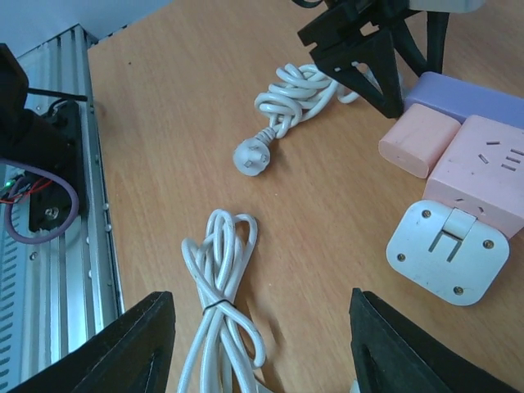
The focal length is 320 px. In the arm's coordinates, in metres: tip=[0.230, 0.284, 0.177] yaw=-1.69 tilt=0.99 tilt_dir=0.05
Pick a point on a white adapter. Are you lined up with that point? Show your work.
White adapter: at (440, 247)
Going straight down, the gripper lands at: (321, 348)
Offset right in the image ≈ 0.089 m
Offset up in the image ≈ 0.058 m
Image right, in the arm's axes = (cos(yaw), sin(yaw)) = (cos(-1.69), sin(-1.69)) = (-0.119, -0.993)
Image up, in the arm's axes = (-sin(yaw), cos(yaw)) = (0.993, -0.119)
Move = offset right × image right + offset up × image up = 0.089 × (-0.119, -0.993) + 0.058 × (0.993, -0.119) = (0.047, -0.095) m
Goal = tip + move = (0.230, 0.284) + (0.047, -0.095) = (0.277, 0.189) m
Length of the move = √(0.047² + (-0.095)²) = 0.106 m
Lined up (within 0.02 m)? 0.106 ≥ 0.02, so no
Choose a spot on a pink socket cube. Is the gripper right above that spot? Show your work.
Pink socket cube: at (477, 176)
Going straight down, the gripper lands at: (321, 348)
Offset right in the image ≈ 0.113 m
Offset up in the image ≈ 0.091 m
Image right, in the arm's axes = (cos(yaw), sin(yaw)) = (cos(-1.69), sin(-1.69)) = (-0.119, -0.993)
Image up, in the arm's axes = (-sin(yaw), cos(yaw)) = (0.993, -0.119)
Move = offset right × image right + offset up × image up = 0.113 × (-0.119, -0.993) + 0.091 × (0.993, -0.119) = (0.077, -0.123) m
Goal = tip + move = (0.230, 0.284) + (0.077, -0.123) = (0.307, 0.161) m
Length of the move = √(0.077² + (-0.123)²) = 0.145 m
Lined up (within 0.02 m)? 0.145 ≥ 0.02, so no
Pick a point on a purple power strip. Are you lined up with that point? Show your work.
Purple power strip: at (457, 98)
Going straight down, the gripper lands at: (321, 348)
Offset right in the image ≈ 0.122 m
Offset up in the image ≈ 0.164 m
Image right, in the arm's axes = (cos(yaw), sin(yaw)) = (cos(-1.69), sin(-1.69)) = (-0.119, -0.993)
Image up, in the arm's axes = (-sin(yaw), cos(yaw)) = (0.993, -0.119)
Move = offset right × image right + offset up × image up = 0.122 × (-0.119, -0.993) + 0.164 × (0.993, -0.119) = (0.148, -0.141) m
Goal = tip + move = (0.230, 0.284) + (0.148, -0.141) = (0.378, 0.143) m
Length of the move = √(0.148² + (-0.141)²) = 0.204 m
Lined up (within 0.02 m)? 0.204 ≥ 0.02, so no
